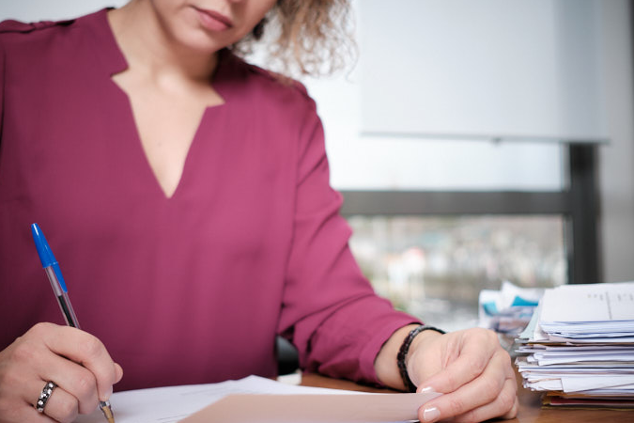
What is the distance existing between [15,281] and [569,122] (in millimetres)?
2097

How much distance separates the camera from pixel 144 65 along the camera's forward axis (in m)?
1.05

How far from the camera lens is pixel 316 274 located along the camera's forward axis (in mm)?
1029

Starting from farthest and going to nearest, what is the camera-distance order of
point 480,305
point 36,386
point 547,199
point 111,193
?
point 547,199 → point 480,305 → point 111,193 → point 36,386

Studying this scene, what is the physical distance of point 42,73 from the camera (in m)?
0.94

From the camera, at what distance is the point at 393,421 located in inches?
23.3

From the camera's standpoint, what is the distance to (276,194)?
1.08 m

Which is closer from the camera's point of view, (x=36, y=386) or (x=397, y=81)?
(x=36, y=386)

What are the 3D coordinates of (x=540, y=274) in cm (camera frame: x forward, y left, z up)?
(260, -96, -27)

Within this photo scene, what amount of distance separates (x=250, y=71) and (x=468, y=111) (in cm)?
120

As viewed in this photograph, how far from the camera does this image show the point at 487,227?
2.48 meters

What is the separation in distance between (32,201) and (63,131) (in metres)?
0.12

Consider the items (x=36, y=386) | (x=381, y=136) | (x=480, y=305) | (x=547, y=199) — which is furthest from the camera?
(x=547, y=199)

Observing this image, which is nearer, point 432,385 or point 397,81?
point 432,385

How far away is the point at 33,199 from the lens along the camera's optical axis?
2.88 ft

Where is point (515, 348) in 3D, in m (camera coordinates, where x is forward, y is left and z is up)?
(0.69, -0.22, -0.15)

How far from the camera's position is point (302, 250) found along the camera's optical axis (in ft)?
3.51

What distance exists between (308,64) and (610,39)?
6.15 ft

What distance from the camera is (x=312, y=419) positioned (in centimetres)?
54

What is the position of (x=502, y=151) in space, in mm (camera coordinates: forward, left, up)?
(2521, -778, 250)

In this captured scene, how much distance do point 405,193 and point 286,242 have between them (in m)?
1.22

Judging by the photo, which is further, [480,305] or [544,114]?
[544,114]

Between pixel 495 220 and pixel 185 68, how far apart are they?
173cm
